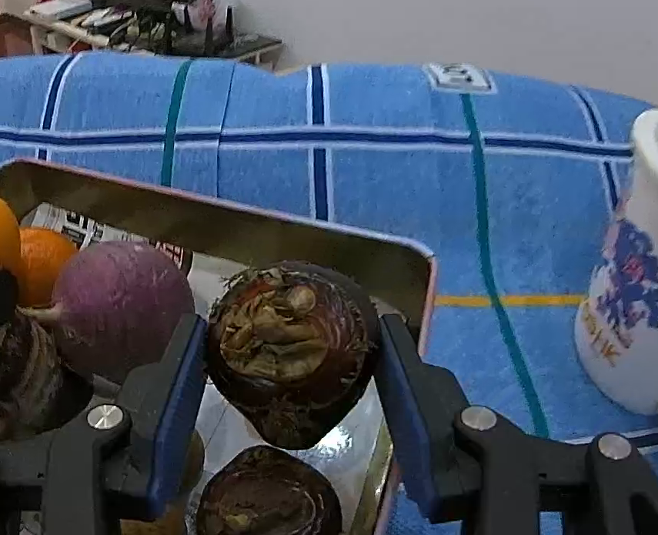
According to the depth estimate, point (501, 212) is 8.6 in from the camera.
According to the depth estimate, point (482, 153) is 8.6 in from the camera.
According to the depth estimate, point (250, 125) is 8.7 in from the camera.
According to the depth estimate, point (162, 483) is 2.8 in from the camera.
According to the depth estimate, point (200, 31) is 52.2 in from the camera.
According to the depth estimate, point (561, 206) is 8.7 in from the camera.
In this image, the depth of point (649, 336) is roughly 5.6 in.
